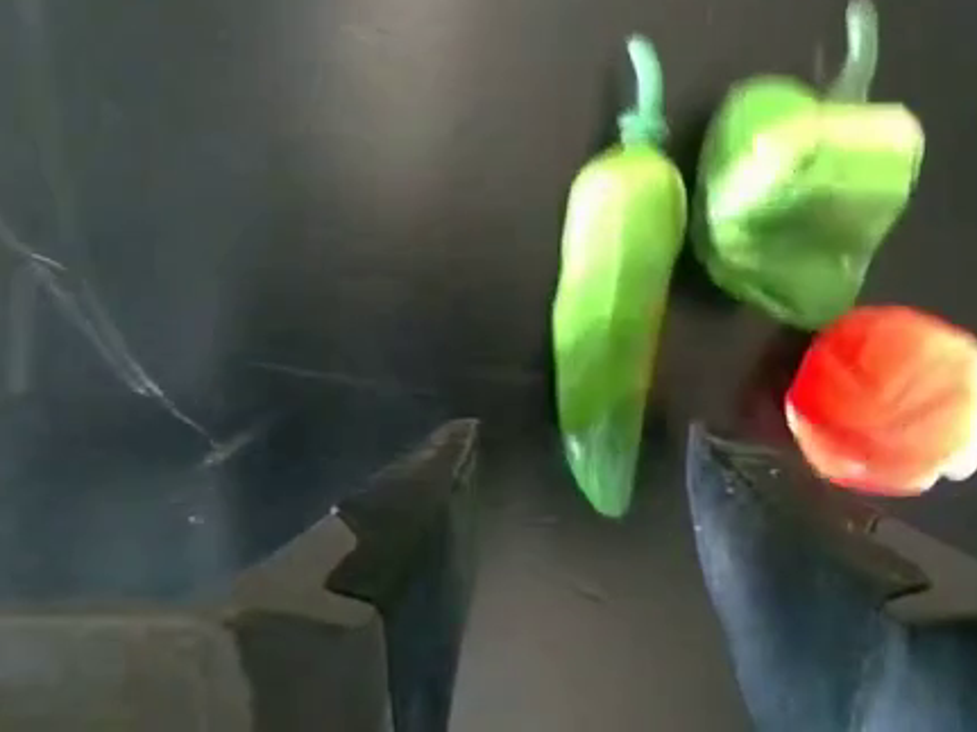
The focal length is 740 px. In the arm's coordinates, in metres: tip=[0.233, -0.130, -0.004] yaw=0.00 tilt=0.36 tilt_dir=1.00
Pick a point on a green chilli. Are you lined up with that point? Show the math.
Green chilli: at (615, 325)
Spot straight below the gripper: (593, 458)
Gap right in the picture ≈ 0.000 m
Gap up in the picture ≈ 0.020 m
Picture right, in the arm's axes = (cos(yaw), sin(yaw)) = (cos(0.00), sin(0.00)) = (1.000, 0.000)
Picture up, in the arm's axes = (-sin(yaw), cos(yaw)) = (0.000, 1.000)
Move = gap right × picture right + gap up × picture up = 0.000 × (1.000, 0.000) + 0.020 × (0.000, 1.000) = (0.000, 0.020) m
New position = tip + move = (0.233, -0.130) + (0.000, 0.020) = (0.233, -0.110) m
Distance to move = √(0.000² + 0.020²) = 0.02000 m
Lined up (within 0.02 m)? 0.02000 ≥ 0.02, so no
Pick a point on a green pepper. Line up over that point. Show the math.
Green pepper: at (810, 173)
Spot straight below the gripper: (593, 458)
Gap right in the picture ≈ 0.020 m
Gap up in the picture ≈ 0.039 m
Picture right, in the arm's axes = (cos(yaw), sin(yaw)) = (cos(0.00), sin(0.00)) = (1.000, 0.000)
Picture up, in the arm's axes = (-sin(yaw), cos(yaw)) = (0.000, 1.000)
Move = gap right × picture right + gap up × picture up = 0.020 × (1.000, 0.000) + 0.039 × (0.000, 1.000) = (0.020, 0.039) m
New position = tip + move = (0.233, -0.130) + (0.020, 0.039) = (0.253, -0.091) m
Distance to move = √(0.020² + 0.039²) = 0.044 m
Lined up before the move (within 0.02 m)? 0.044 ≥ 0.02, so no
